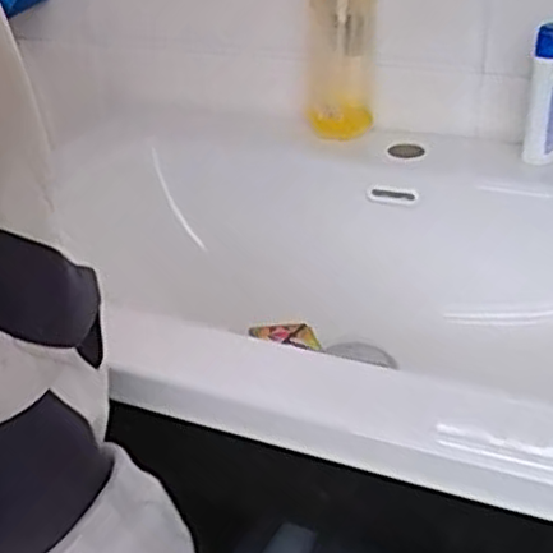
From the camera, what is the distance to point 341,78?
869 mm

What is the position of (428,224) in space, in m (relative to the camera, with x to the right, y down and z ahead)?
(0.147, -0.052, 0.807)

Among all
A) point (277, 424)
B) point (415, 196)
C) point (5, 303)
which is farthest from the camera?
point (415, 196)

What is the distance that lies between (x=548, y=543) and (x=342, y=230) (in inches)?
16.64

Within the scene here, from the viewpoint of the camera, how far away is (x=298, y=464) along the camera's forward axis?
1.701 ft

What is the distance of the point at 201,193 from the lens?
35.00 inches

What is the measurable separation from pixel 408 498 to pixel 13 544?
23.6 cm

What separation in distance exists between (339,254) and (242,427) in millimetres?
387

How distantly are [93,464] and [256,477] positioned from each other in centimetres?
16.0

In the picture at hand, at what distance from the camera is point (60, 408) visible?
0.40 m

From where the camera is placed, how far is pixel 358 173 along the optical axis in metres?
0.83

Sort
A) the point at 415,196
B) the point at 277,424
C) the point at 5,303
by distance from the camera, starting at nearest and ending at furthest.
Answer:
1. the point at 5,303
2. the point at 277,424
3. the point at 415,196

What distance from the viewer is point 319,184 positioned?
85.2 centimetres

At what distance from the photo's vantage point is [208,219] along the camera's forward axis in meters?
0.88

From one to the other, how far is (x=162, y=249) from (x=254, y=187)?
0.12m

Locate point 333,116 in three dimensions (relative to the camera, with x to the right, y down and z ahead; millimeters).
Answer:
(60, -169, 855)

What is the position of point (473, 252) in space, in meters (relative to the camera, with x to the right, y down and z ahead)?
(0.185, -0.025, 0.788)

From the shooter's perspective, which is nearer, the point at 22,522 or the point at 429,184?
the point at 22,522

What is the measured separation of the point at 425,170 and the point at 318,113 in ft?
0.44

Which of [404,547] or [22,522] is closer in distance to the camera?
[22,522]

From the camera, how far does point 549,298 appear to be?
29.64 inches

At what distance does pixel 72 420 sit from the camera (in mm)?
400
